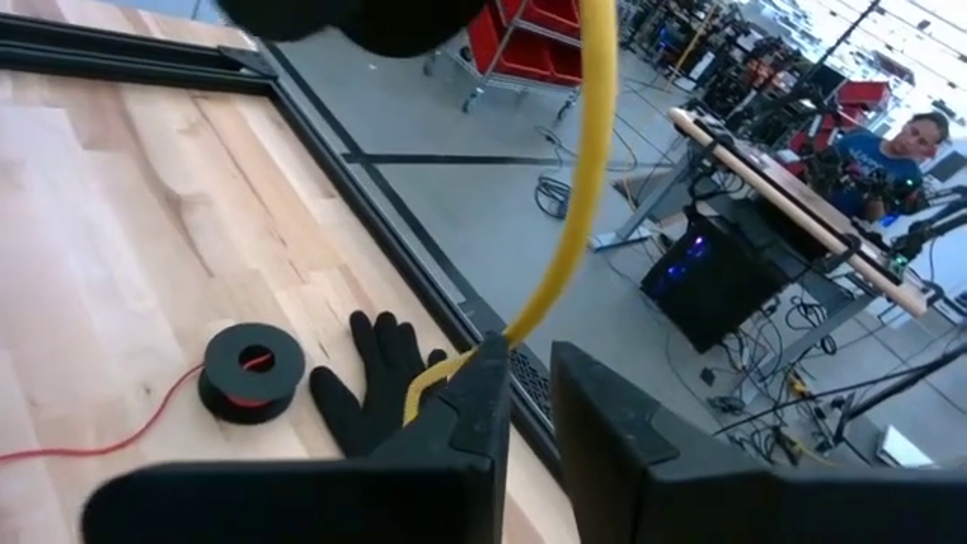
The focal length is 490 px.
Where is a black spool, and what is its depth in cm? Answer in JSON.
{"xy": [247, 395], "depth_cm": 32.9}
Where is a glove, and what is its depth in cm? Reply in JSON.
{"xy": [364, 423], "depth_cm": 37.8}
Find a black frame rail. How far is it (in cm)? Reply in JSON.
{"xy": [49, 47], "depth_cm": 49.4}
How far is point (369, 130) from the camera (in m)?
2.310
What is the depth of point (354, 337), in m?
0.441
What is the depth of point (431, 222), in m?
2.016
